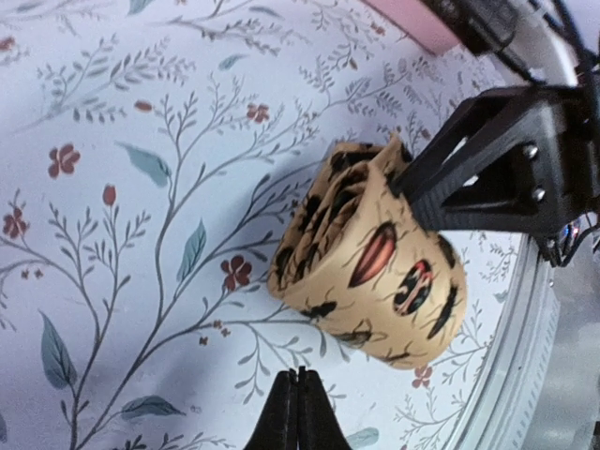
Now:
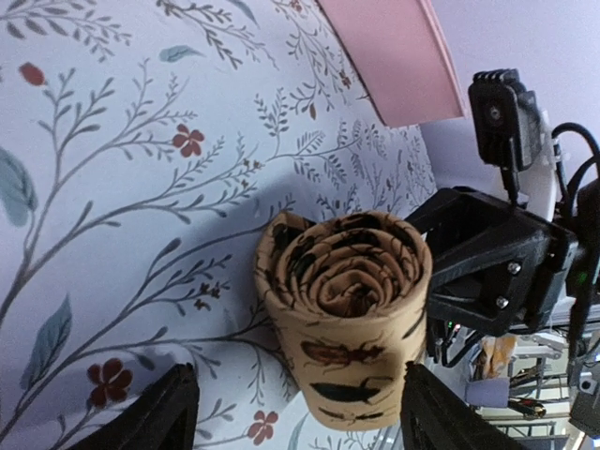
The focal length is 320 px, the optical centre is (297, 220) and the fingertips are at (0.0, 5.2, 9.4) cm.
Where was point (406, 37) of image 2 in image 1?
out of view
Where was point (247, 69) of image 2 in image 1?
[285, 53]
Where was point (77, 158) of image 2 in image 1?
[188, 142]
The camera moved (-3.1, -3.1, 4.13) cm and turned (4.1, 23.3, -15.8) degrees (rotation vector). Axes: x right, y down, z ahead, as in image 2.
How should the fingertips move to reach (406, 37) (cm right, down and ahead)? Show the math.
Match in image 1: out of view, so can't triangulate
Depth by eye: about 22.7 cm
Right of the camera: about 9.1 cm
Down from the camera: about -15.3 cm
From the fingertips = (right, down, depth) - fingertips = (9.1, -15.3, 22.7) - (0.0, 5.2, 9.4) = (9.1, -20.5, 13.3) cm
Would the fingertips close on that exact spot? no
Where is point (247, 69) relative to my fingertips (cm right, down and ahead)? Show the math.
Match in image 1: (285, 53)
Lens distortion: too large to triangulate
Depth by eye: about 14.7 cm
Right of the camera: about -2.5 cm
Down from the camera: about -7.5 cm
From the fingertips = (right, down, depth) - fingertips = (-2.5, -7.5, 14.7) - (0.0, 5.2, 9.4) = (-2.5, -12.7, 5.3) cm
Would the fingertips close on that exact spot? no
